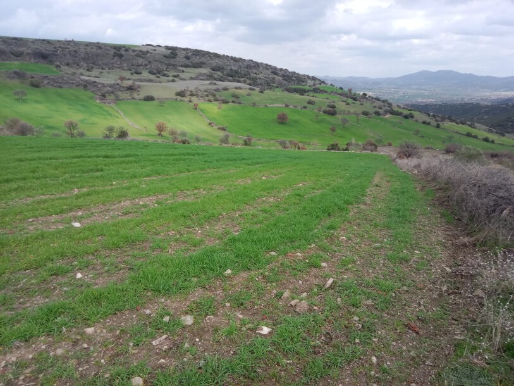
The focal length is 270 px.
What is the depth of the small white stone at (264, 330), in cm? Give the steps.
Endpoints: (257, 328), (270, 332)
Actual span ≈ 21.1 cm
Span in pixels = √((270 - 257)² + (332 - 328)²) = 14 px
Distance = focal length × actual span / span in pixels = 270 × 21.1 / 14 = 406.9 cm
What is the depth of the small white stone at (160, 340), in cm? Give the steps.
Endpoints: (151, 344), (167, 336)
Actual span ≈ 26.6 cm
Span in pixels = √((167 - 151)² + (344 - 336)²) = 18 px
Distance = focal length × actual span / span in pixels = 270 × 26.6 / 18 = 399.0 cm
